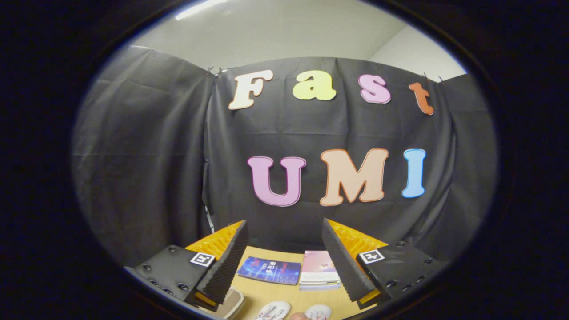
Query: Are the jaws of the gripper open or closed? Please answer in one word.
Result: Open
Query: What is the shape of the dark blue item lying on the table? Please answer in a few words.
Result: Flat and rectangular
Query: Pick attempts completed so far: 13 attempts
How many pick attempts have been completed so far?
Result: So far, 13 attempts have been completed.
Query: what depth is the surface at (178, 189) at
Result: roughly 65.9 centimeters
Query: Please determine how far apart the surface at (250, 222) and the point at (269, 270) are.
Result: roughly 38.0 centimeters
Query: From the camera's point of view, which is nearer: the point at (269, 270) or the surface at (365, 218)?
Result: the point at (269, 270)
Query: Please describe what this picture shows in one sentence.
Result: A fisheye view shows two gripper fingers above a wooden table holding several small items, with colorful letters spelling "Fast UMI" on a black curtain behind it.
